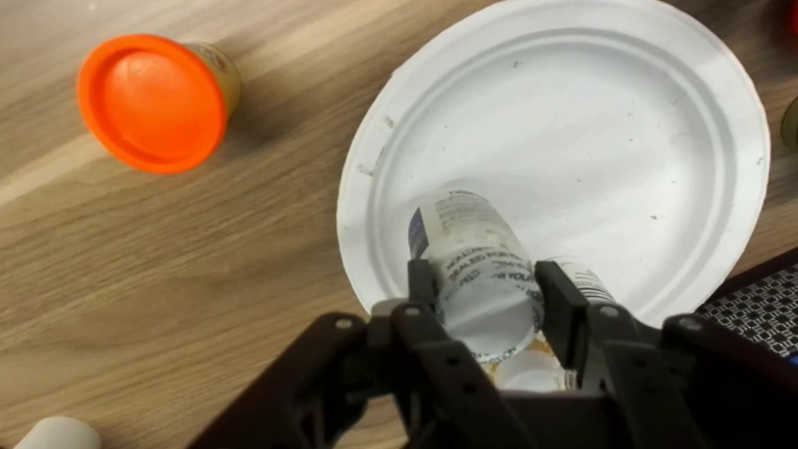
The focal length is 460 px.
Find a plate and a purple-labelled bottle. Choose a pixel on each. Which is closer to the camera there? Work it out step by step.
Plate: at (598, 118), depth ≈ 23.1 cm
Purple-labelled bottle: at (471, 243), depth ≈ 16.3 cm
Comparison: 16.3 < 23.1
Closer to the camera: purple-labelled bottle
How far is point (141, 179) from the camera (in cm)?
23.8
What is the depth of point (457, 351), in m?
0.101
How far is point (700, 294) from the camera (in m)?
0.258
